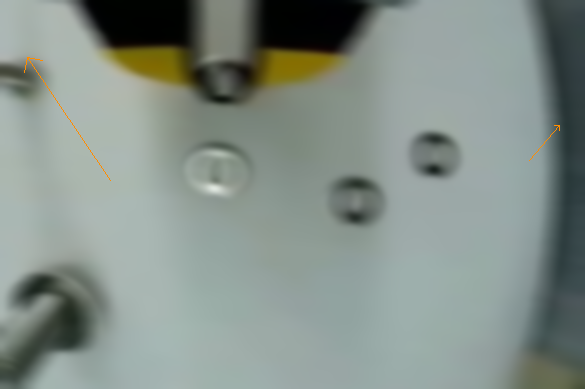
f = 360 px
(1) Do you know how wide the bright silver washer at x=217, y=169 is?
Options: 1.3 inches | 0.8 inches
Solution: 0.8 inches
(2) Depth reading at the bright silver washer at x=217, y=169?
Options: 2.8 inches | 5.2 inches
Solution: 5.2 inches
